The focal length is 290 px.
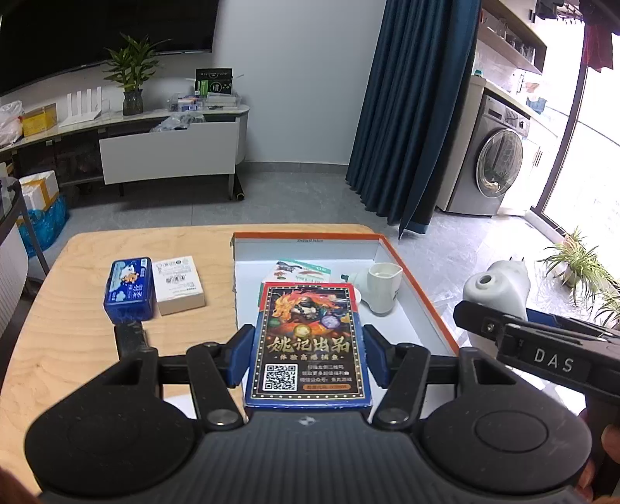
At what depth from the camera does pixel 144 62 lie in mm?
952

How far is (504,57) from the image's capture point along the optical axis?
5.174 feet

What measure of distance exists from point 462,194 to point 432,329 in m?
1.631

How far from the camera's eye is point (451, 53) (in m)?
0.829

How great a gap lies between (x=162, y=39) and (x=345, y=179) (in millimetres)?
1373

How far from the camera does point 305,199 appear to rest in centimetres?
151.7

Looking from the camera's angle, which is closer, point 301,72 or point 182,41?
point 182,41

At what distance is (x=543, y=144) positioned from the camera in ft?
5.204

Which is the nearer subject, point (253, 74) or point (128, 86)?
point (128, 86)

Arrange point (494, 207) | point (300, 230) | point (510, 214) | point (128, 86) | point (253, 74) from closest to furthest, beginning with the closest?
point (300, 230)
point (128, 86)
point (253, 74)
point (494, 207)
point (510, 214)

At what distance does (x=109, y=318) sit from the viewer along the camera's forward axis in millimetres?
293

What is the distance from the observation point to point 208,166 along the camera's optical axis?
1140 mm

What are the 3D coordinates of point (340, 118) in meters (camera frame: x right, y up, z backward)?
(0.195, 0.911, -1.621)

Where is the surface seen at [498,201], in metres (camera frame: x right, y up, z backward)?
(1.400, 0.475, -1.758)

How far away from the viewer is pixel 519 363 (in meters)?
0.103

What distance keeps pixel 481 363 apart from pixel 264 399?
8.5cm

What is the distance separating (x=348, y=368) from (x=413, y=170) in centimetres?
130.3

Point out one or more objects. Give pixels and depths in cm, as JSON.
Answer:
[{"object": "playing-card box", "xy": [308, 344], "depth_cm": 13.7}, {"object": "teal-and-white box", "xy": [302, 272], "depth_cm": 34.5}, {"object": "blue tin", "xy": [128, 288], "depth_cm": 29.7}, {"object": "wooden table", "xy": [77, 349], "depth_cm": 24.6}, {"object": "orange-rimmed tray", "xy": [423, 299], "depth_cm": 34.7}, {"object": "small white cup", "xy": [381, 286], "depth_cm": 34.1}]
